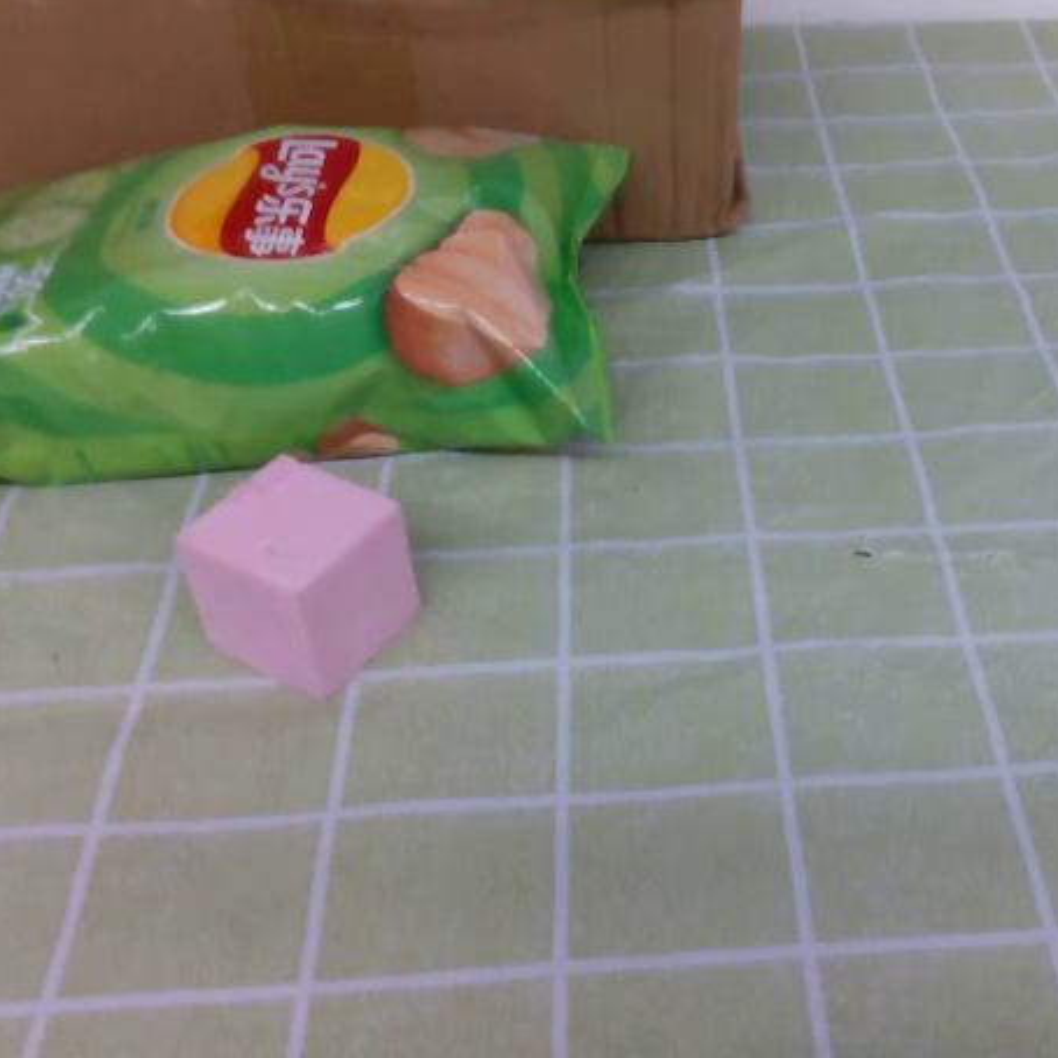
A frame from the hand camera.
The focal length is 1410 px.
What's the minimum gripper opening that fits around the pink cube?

0.055 m.

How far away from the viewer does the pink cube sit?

0.312 m.

